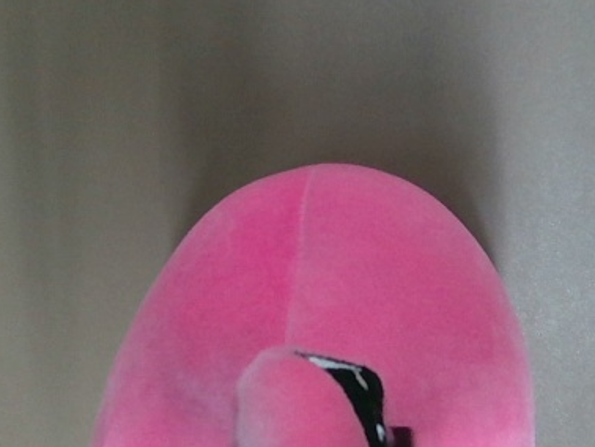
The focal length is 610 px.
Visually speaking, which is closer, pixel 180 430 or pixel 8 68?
pixel 180 430

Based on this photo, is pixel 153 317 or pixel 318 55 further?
pixel 318 55

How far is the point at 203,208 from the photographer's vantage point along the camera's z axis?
0.295 metres

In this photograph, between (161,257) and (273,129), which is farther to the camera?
(161,257)

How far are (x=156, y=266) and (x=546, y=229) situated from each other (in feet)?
0.602

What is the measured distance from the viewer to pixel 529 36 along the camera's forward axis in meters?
0.248

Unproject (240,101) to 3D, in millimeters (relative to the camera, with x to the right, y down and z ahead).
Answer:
(-25, -56, 285)

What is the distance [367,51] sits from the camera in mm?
267

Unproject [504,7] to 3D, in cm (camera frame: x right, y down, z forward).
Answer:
(8.7, -9.1, 24.9)

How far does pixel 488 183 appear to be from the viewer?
0.258 metres

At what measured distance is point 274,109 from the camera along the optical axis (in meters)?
0.281

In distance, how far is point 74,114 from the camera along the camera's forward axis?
308 millimetres

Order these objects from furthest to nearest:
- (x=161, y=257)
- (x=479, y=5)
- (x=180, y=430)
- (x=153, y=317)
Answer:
(x=161, y=257), (x=479, y=5), (x=153, y=317), (x=180, y=430)

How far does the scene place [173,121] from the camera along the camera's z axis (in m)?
0.295

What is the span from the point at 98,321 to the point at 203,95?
0.125m

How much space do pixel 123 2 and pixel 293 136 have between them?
102mm

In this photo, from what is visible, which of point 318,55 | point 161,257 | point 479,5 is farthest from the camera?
point 161,257

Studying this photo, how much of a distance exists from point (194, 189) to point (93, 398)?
0.122 meters

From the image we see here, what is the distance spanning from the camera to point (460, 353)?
169 mm

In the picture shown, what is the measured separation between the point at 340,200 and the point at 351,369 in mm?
65

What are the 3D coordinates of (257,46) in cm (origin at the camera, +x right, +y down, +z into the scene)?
(-1.7, -8.0, 28.0)

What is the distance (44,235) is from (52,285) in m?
0.026

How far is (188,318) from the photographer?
6.94 inches
